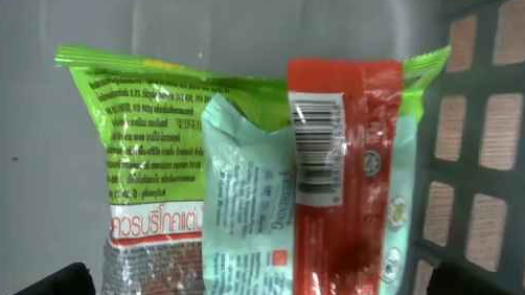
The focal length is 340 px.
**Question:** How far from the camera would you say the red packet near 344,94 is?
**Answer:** about 9.8 centimetres

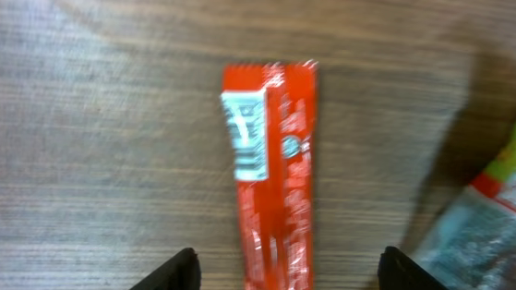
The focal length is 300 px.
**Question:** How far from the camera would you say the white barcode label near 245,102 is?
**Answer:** about 11.0 centimetres

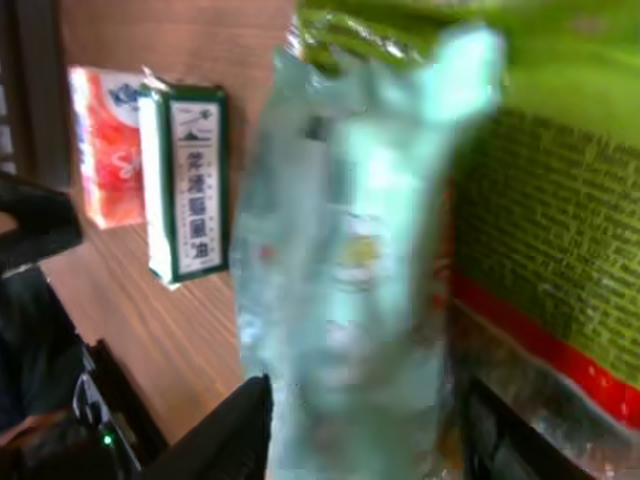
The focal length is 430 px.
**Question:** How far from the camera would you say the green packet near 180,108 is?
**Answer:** about 19.1 centimetres

